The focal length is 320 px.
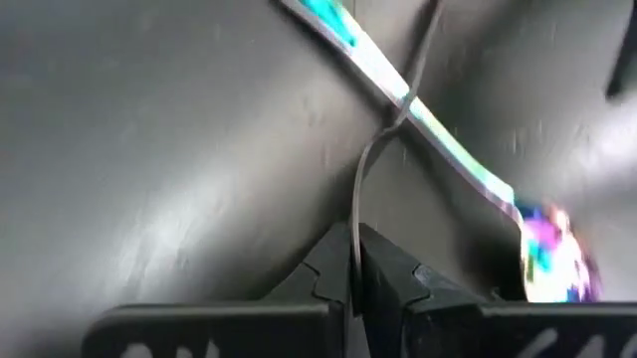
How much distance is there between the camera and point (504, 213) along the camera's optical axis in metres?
0.129

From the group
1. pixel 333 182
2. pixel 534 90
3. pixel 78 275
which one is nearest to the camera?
pixel 78 275

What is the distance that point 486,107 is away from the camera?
14.4 cm

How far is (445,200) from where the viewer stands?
0.123 m

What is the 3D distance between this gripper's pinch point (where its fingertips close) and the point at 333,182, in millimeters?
20

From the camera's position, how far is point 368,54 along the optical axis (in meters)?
0.122

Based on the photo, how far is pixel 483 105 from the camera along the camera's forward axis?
0.472 ft

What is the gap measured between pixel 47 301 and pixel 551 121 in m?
0.204

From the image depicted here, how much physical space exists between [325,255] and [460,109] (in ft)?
0.317

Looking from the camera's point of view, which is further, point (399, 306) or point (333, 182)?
point (333, 182)

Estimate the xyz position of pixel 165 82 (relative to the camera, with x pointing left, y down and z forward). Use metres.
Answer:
(0.051, -0.033, 0.106)

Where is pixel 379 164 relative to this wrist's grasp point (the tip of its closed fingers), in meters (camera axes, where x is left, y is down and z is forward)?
(-0.011, -0.026, 0.010)

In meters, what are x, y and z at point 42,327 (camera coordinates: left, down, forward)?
(0.069, 0.036, 0.079)

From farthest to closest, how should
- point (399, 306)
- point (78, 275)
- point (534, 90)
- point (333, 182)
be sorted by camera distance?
point (534, 90) > point (333, 182) > point (78, 275) > point (399, 306)

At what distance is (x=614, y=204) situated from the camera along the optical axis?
15.1 centimetres

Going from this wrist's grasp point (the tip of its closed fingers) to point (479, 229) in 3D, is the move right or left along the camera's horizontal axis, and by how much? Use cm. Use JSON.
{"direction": "right", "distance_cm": 5.1}

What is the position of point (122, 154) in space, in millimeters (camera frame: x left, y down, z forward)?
(59, -8, 96)

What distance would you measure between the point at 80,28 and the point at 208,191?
0.068 m

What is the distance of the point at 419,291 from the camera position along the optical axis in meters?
0.062

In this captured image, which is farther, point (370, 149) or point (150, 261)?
point (370, 149)

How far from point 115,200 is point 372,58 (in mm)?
99

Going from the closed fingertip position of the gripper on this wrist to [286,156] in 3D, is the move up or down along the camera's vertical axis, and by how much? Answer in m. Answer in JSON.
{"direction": "up", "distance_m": 0.028}

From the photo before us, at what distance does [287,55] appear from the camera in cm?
12.2

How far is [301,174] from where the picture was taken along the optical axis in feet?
0.361

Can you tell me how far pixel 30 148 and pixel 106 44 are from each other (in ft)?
0.131

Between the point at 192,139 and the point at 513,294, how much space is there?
0.128 metres

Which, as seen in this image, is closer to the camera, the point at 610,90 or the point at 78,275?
the point at 78,275
